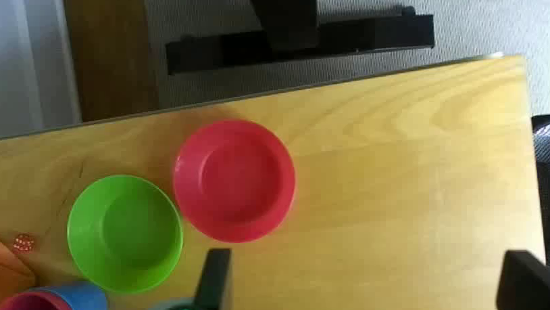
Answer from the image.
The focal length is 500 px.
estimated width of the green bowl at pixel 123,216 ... 11.5 centimetres
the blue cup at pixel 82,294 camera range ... 51.6 centimetres
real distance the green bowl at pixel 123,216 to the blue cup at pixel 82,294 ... 9.2 centimetres
